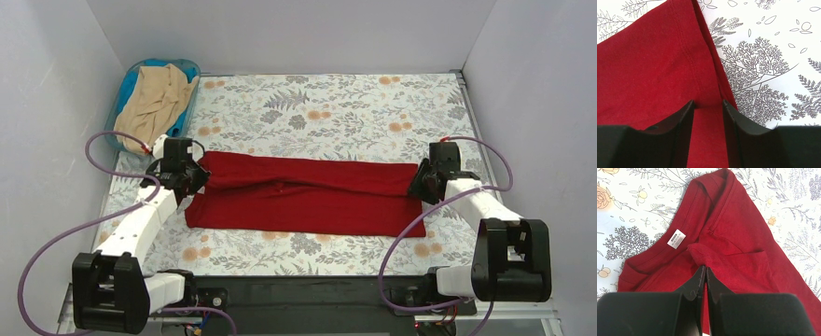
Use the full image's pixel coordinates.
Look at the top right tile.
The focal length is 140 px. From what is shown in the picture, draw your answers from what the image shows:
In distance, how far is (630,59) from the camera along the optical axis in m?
0.163

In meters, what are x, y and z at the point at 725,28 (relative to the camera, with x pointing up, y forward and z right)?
(0.058, 0.137, 0.017)

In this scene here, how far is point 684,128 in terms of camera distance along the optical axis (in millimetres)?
92

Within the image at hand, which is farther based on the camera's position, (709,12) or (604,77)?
(604,77)

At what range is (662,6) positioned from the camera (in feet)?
0.451

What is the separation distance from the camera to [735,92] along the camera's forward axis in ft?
0.523

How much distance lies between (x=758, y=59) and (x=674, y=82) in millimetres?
98

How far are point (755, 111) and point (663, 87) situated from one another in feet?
0.379

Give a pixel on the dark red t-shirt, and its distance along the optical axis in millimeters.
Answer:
(649, 70), 165 millimeters

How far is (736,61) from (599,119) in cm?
21.7

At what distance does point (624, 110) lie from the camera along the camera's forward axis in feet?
0.636

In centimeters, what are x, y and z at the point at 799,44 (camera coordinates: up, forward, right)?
(3.9, 13.0, 8.7)

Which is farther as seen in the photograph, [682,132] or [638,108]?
[638,108]

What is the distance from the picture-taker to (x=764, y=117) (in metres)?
0.163

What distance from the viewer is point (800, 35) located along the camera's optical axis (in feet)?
0.417

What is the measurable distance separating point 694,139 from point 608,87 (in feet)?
0.450

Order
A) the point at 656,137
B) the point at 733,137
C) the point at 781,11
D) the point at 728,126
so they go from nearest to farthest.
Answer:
1. the point at 656,137
2. the point at 733,137
3. the point at 728,126
4. the point at 781,11

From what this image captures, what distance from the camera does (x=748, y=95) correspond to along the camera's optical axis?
15.7cm
